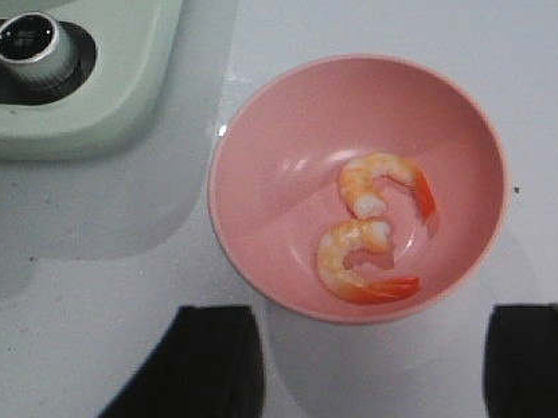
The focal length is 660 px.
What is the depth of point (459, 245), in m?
0.309
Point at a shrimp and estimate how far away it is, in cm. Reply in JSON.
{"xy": [354, 235], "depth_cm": 33.0}
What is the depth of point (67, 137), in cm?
31.9
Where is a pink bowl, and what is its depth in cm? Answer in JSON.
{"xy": [332, 110], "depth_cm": 34.0}
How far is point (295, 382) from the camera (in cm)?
31.5
